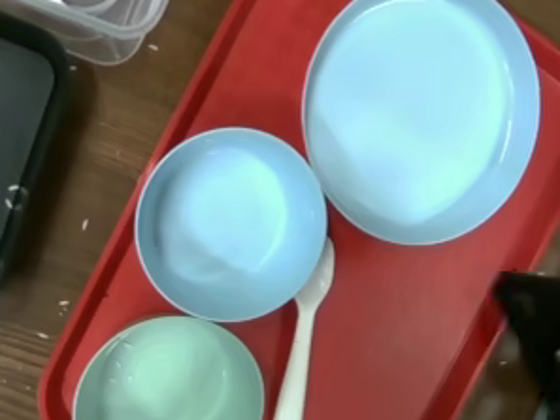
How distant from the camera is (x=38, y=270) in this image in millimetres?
384

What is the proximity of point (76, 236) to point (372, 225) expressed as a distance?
0.660 feet

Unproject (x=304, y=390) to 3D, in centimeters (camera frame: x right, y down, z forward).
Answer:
(1.7, 13.0, 43.8)

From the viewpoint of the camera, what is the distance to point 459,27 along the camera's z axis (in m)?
0.45

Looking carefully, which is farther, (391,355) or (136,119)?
(391,355)

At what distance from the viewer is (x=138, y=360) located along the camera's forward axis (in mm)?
406

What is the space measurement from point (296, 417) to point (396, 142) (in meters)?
0.21

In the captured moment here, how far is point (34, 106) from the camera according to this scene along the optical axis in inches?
14.47

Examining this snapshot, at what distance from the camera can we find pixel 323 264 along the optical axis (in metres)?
0.43

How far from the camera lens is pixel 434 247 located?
46.8 cm

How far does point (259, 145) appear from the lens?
38.0cm

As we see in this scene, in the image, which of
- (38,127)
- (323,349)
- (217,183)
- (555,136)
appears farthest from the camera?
(555,136)

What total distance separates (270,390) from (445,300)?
152mm

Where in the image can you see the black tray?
(0, 162)

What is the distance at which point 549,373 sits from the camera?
290 mm

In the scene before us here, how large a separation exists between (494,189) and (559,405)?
210mm

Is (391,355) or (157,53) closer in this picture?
(157,53)

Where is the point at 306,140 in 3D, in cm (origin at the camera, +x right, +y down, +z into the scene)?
(1.7, -4.6, 40.4)
